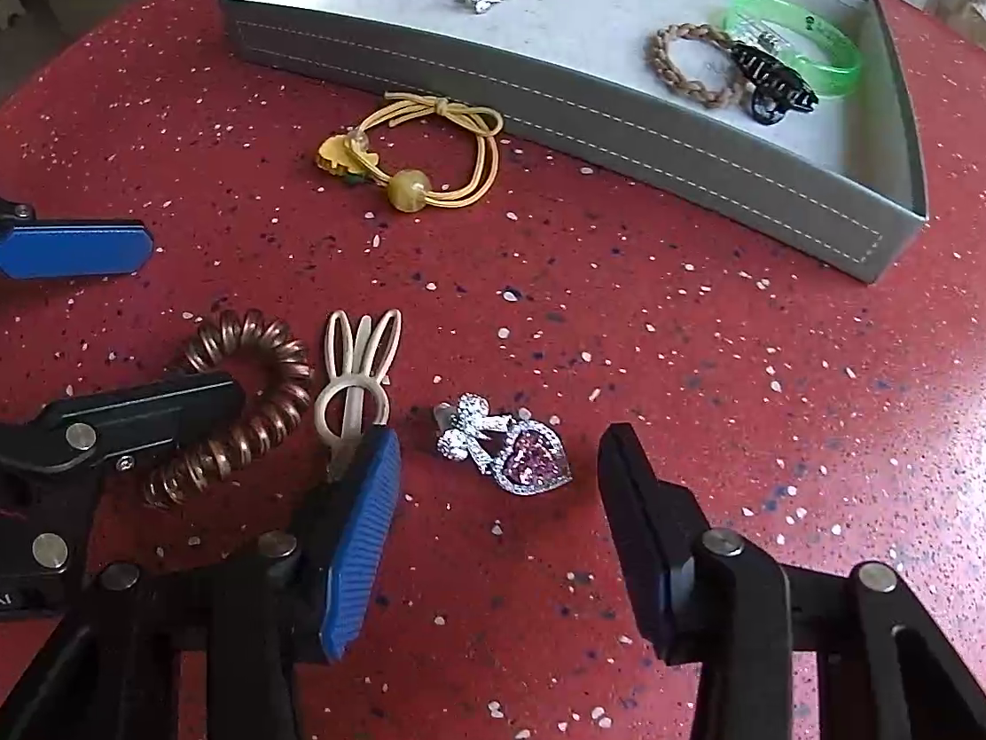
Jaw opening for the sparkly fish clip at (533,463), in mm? Something like 15 millimeters.
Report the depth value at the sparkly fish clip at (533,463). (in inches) Depth: 4.9 inches.
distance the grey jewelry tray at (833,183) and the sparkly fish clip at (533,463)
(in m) About 0.118 meters apart.
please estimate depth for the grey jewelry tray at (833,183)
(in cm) It's 13.7 centimeters away.
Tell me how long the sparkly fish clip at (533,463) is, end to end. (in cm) Estimated 3.6 centimeters.
